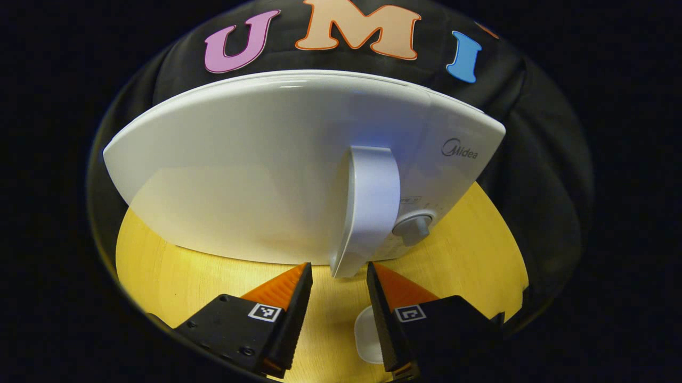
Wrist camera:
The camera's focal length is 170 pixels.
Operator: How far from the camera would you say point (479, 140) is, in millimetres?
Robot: About 75 mm.
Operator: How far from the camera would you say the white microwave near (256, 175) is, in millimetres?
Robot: About 90 mm.
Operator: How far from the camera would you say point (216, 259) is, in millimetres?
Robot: About 195 mm.
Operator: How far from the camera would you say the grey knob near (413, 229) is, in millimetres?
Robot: About 134 mm.
